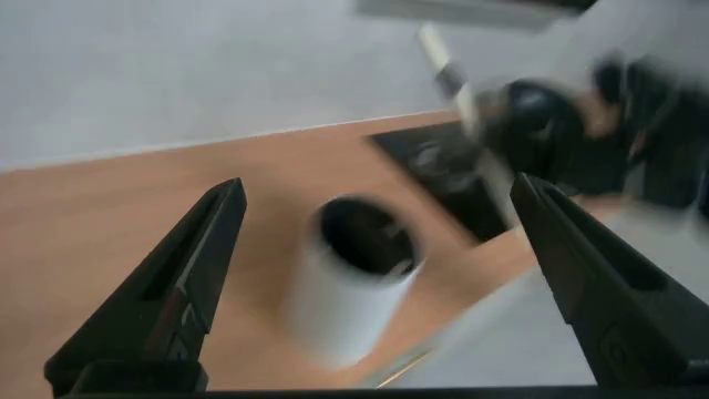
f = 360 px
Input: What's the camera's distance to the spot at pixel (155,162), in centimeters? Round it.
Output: About 69 cm.
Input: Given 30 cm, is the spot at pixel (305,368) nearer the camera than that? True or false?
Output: false
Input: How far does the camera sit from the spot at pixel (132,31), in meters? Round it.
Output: About 0.57 m.
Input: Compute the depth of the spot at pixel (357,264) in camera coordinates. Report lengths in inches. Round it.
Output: Maybe 17 in.
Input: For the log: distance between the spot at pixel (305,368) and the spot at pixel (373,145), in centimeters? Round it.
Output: ~64 cm
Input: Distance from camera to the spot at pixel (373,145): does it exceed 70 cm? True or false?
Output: true
